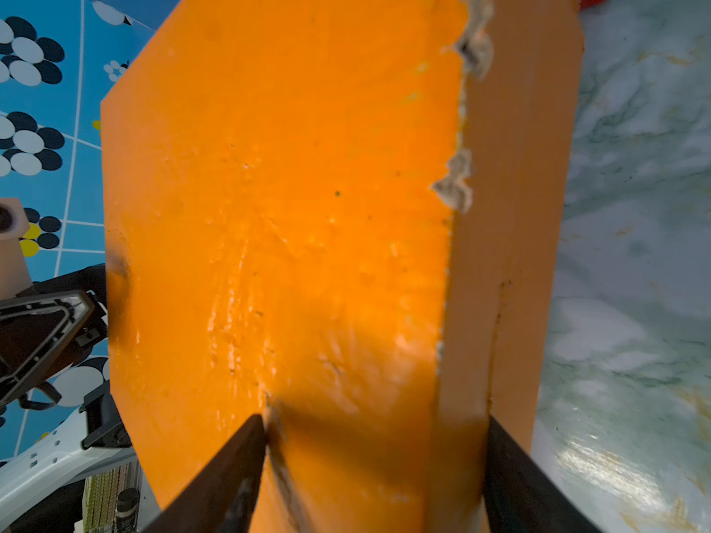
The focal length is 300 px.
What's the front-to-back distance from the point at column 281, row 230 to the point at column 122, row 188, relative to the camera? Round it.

14 centimeters

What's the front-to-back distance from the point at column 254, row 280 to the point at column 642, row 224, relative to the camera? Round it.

7 centimeters

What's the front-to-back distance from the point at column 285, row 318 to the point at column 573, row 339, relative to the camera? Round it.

10 centimeters

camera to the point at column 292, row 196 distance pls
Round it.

8 centimeters

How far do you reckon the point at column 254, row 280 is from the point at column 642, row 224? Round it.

21 centimeters

